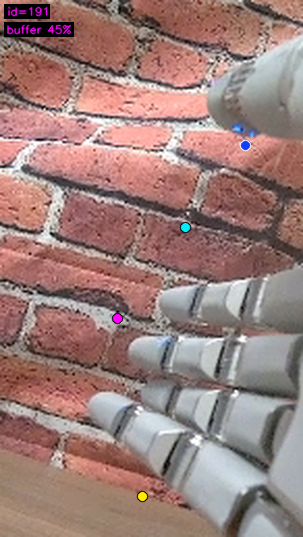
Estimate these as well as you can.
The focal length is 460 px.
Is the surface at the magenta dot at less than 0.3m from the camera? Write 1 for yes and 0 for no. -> 0
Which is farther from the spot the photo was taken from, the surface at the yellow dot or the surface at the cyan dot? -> The surface at the cyan dot.
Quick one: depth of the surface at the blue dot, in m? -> 0.569m.
